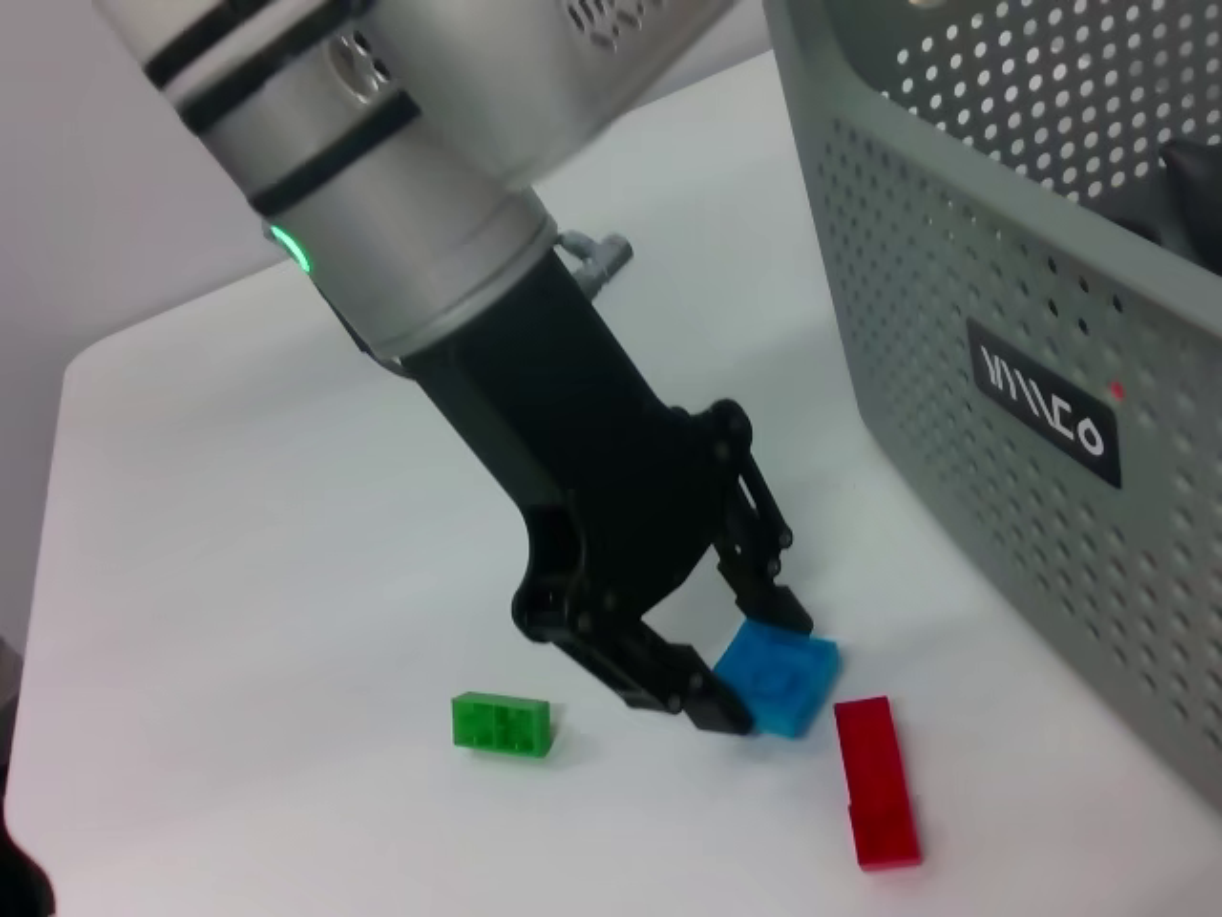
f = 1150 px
A gripper closing on the blue block at (783,673) needs an opening of about 35 mm.
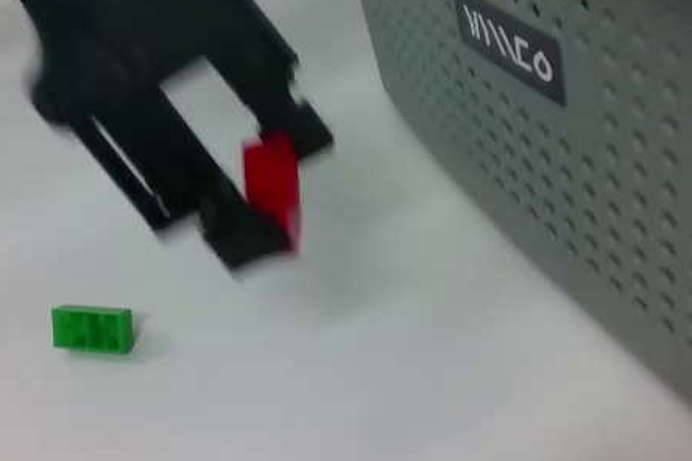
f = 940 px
A gripper closing on the small green block at (84,327) needs an opening of about 17 mm.
